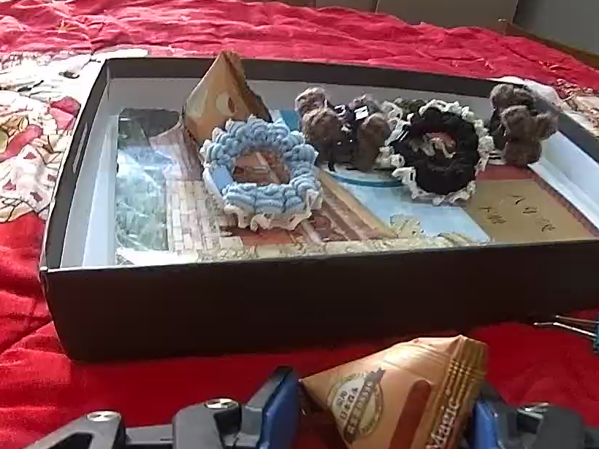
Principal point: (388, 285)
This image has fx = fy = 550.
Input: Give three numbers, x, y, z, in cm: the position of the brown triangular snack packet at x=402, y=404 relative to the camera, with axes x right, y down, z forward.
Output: (0.6, 3.8, 13.0)
